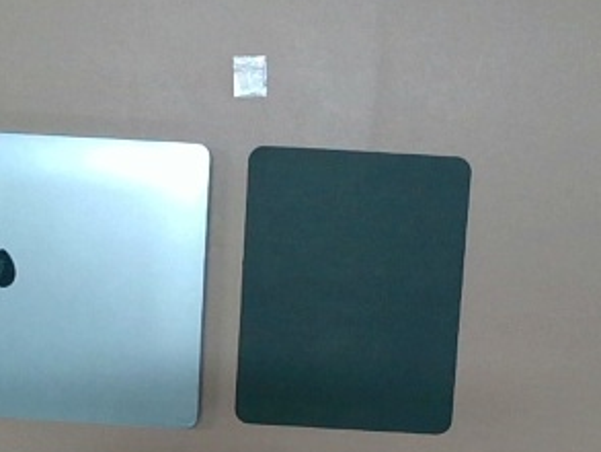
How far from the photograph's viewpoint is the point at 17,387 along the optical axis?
58.2cm

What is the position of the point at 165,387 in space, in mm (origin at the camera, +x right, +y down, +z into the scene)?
(-101, 120, 583)

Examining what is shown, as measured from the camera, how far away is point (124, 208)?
0.58 m

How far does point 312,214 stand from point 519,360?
19.0cm

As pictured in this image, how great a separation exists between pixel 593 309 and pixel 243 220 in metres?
0.27

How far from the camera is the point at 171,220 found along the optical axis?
57.7cm

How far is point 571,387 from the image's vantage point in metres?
0.60

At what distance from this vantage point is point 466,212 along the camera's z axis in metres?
0.59

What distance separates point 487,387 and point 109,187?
0.32 metres

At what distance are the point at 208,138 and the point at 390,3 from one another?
0.16 m

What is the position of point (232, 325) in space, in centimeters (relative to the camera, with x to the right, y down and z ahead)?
(-5.1, 7.5, 59.1)

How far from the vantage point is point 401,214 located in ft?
1.94

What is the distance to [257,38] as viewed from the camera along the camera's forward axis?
58.3 centimetres

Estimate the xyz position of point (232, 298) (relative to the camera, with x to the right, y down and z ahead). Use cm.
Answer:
(-5.1, 5.5, 59.0)

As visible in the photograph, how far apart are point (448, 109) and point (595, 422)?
0.850 feet

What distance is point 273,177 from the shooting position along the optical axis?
587 millimetres

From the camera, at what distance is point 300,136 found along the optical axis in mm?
587

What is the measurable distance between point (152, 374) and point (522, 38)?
365 millimetres
